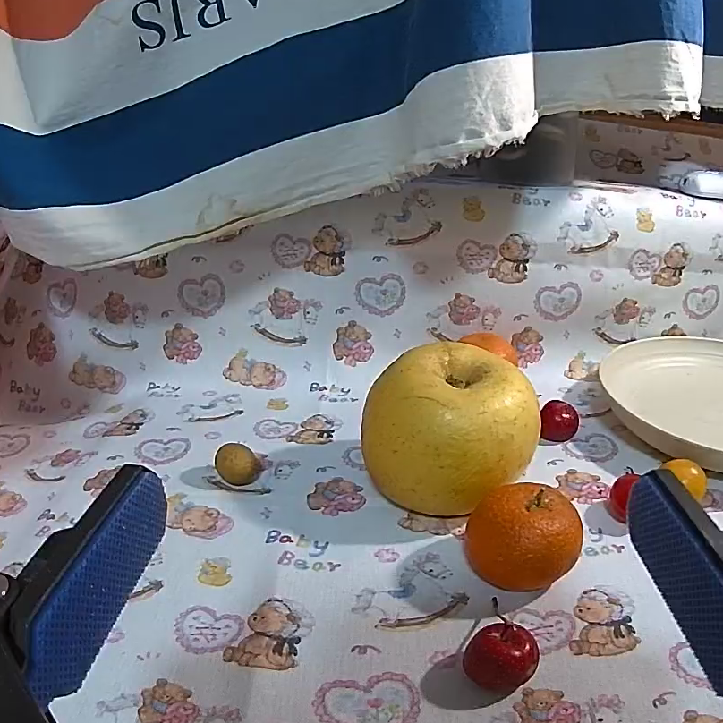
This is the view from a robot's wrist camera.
(1) Which has the narrower real-world width, the mandarin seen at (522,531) or the large yellow apple? Answer in JSON.
Solution: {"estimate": "mandarin"}
(2) Which way in the image, up or down, should the robot move the mandarin to put it at the large yellow apple? Answer in JSON.
Solution: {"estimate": "up"}
